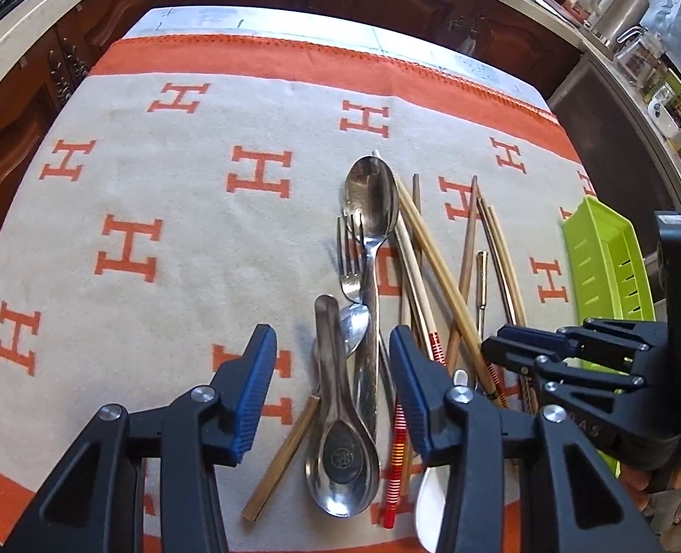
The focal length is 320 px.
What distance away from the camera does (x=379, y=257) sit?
223 mm

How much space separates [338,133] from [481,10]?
0.678 meters

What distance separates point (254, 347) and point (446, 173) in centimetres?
23.8

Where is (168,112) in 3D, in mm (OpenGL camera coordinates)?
(-149, 137, -223)

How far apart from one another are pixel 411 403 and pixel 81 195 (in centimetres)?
25.1

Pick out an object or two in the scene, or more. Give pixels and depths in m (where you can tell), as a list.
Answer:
- pale countertop (53, 5)
- long steel spoon (369, 200): 0.218 m
- white ceramic spoon (430, 510): 0.154 m
- orange-and-cream cloth (143, 168): 0.200 m
- steel soup spoon (340, 463): 0.165 m
- green basket (601, 258): 0.231 m

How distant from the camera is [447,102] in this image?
0.317 m

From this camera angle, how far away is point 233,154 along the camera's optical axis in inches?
8.78

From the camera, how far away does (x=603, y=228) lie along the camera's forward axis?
290 millimetres

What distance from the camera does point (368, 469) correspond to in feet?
0.528

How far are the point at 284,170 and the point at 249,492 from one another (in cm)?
21.8

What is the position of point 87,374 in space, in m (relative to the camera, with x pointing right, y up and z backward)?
(-0.152, -0.064, -0.145)

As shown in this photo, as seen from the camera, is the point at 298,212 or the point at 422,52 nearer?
the point at 298,212

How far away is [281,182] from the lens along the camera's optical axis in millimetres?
224

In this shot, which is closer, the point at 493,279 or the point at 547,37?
the point at 493,279

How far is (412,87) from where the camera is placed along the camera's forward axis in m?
0.311

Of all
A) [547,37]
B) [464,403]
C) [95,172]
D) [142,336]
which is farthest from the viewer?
[547,37]

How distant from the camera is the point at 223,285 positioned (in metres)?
0.189
